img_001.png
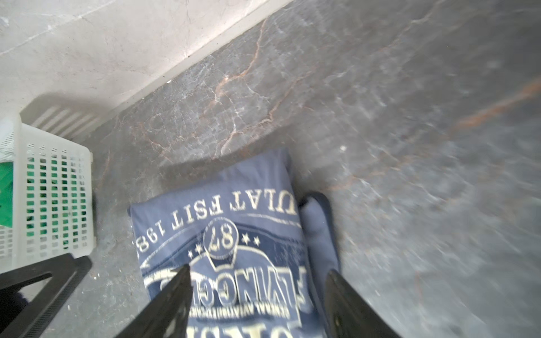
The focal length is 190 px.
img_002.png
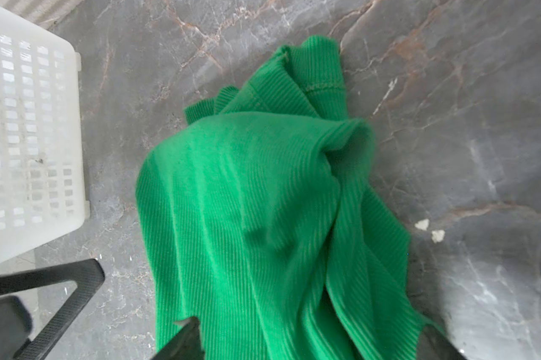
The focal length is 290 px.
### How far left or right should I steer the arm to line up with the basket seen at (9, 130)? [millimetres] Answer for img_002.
Probably 268 mm to the left.

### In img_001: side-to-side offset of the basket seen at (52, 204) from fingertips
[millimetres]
323 mm to the left, roughly.

